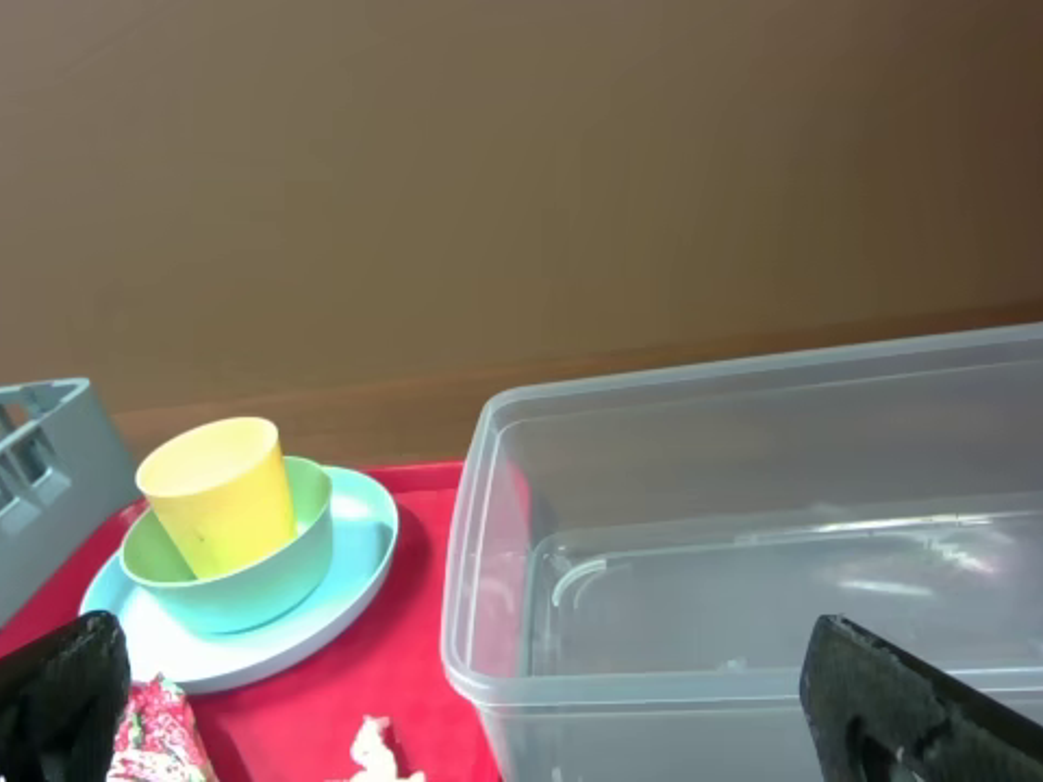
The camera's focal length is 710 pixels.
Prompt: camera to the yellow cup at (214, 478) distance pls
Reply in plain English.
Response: Seen from the camera, the yellow cup at (214, 478) lies at a depth of 13.9 in.

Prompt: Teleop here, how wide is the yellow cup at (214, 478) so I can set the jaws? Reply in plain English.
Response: The width of the yellow cup at (214, 478) is 2.5 in.

